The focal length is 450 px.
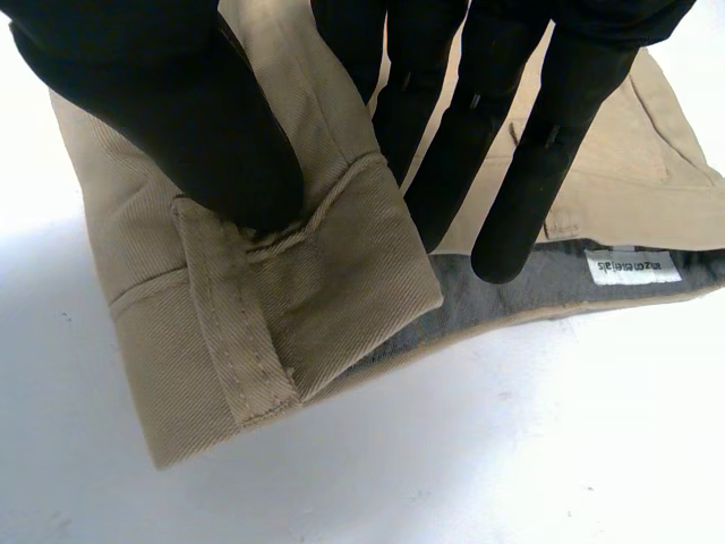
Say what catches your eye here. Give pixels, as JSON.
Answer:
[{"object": "white label", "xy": [633, 266]}]

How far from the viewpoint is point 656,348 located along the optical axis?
20.6 cm

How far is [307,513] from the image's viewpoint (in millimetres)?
122

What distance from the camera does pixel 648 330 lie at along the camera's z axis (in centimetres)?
20.8

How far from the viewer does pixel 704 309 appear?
0.228 m

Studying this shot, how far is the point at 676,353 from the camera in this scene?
21.1cm

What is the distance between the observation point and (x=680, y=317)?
22.0 cm

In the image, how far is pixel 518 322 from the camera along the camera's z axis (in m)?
0.177

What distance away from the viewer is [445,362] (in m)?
0.157
